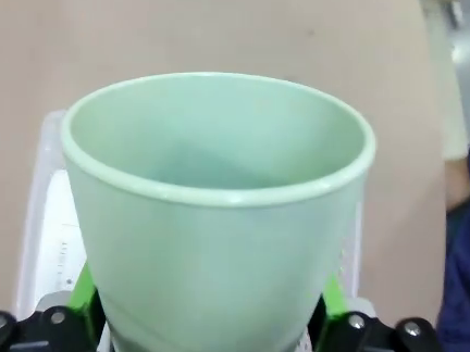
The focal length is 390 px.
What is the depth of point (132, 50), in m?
0.337
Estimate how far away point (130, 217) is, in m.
0.070
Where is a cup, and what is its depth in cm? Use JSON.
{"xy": [213, 164], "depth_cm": 13.5}
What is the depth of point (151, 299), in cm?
8.0
